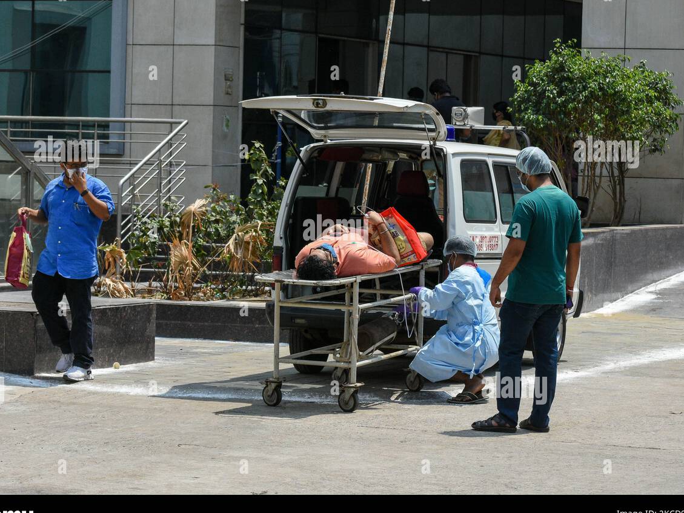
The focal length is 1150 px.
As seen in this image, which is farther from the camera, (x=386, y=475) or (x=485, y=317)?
(x=485, y=317)

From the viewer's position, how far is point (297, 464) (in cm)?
663

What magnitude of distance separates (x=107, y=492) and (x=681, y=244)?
41.6 feet

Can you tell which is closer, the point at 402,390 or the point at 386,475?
the point at 386,475

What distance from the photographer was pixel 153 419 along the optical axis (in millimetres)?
8029

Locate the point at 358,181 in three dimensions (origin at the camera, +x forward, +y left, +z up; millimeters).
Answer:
(10886, -155, 713)

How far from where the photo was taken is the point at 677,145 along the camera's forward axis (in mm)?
17627

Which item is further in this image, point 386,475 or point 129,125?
point 129,125

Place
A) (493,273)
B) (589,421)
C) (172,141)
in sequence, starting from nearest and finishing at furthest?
(589,421), (493,273), (172,141)

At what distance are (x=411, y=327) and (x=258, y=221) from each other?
425 centimetres

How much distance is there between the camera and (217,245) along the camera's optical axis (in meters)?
13.4

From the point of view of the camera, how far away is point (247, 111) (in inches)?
834

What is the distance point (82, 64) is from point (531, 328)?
601 inches

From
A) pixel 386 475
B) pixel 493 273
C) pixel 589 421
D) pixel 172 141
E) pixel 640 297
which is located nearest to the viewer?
pixel 386 475

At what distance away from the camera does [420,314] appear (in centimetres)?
927

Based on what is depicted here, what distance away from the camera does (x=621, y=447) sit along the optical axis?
7230mm

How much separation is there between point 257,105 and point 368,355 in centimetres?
221

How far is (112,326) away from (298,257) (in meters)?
2.51

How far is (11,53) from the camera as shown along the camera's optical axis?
21647 millimetres

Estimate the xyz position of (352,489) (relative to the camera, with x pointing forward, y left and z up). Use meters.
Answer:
(6.02, -0.05, -1.22)

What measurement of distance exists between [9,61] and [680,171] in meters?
12.4

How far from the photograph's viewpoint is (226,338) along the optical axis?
1243 cm
